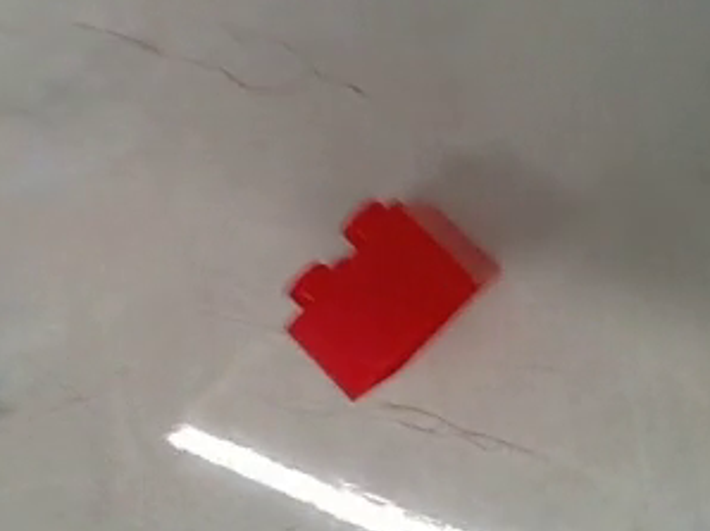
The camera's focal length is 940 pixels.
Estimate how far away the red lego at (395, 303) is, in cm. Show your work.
Real size ≈ 2.1 cm
Edge pixels: (347, 256), (432, 340)
Size in the image = sqrt((432 - 347)^2 + (340 - 256)^2) = 120 px
Distance = focal length * real size / size in the image = 940 * 2.1 / 120 = 16.4 cm
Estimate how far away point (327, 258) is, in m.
0.202
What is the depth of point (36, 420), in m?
0.233
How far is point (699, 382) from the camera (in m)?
0.177
